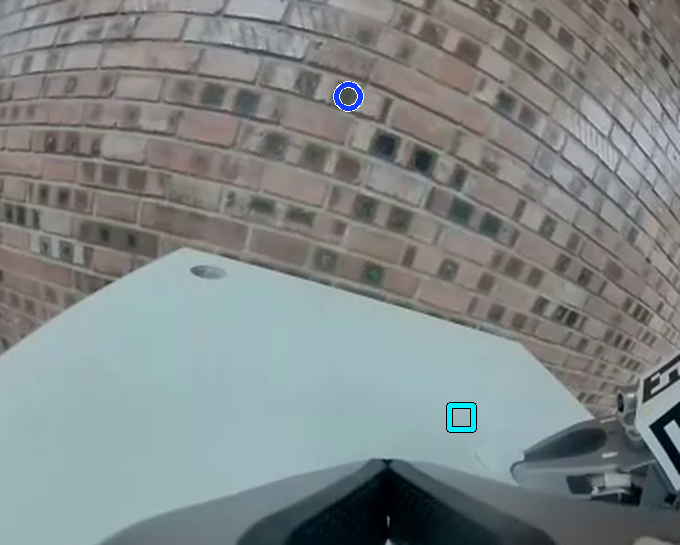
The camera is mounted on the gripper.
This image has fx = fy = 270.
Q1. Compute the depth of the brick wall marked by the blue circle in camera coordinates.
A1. 46.2 cm

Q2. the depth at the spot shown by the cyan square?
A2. 26.5 cm

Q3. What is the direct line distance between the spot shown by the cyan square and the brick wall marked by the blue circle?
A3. 53.2 cm

